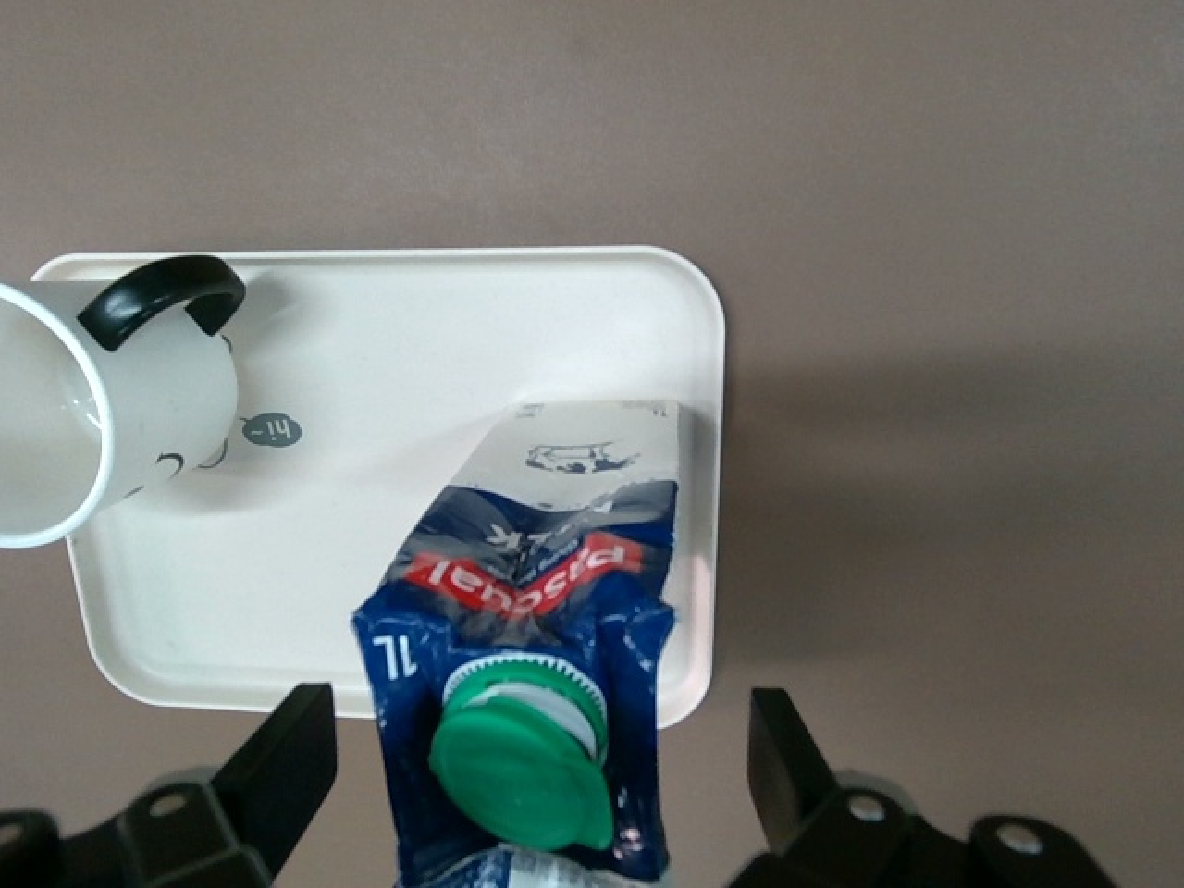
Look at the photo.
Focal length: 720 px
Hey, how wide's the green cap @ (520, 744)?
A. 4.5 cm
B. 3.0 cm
B
